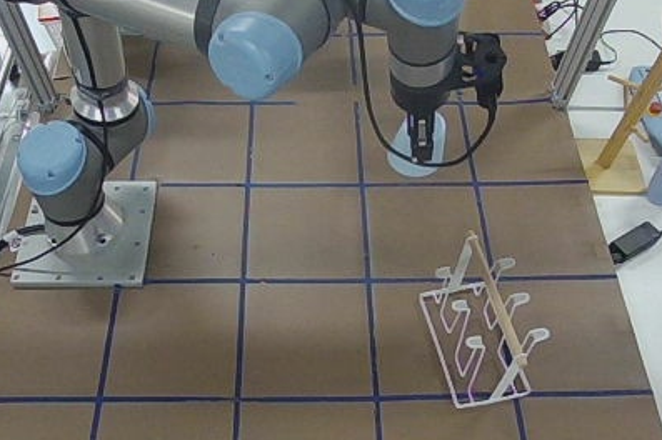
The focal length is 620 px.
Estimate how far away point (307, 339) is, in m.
1.120
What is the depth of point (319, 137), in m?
1.367
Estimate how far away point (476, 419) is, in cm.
104.0
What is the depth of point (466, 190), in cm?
128.8
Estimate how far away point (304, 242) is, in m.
1.227
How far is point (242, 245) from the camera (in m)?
1.220
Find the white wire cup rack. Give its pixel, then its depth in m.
(471, 319), 1.139 m
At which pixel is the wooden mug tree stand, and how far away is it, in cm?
(612, 162), 139.4 cm
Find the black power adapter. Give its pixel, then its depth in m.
(621, 247), 1.280 m
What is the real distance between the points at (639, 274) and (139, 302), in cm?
101.3
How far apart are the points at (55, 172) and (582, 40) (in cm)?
106.2
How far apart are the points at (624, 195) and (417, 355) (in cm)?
67.0
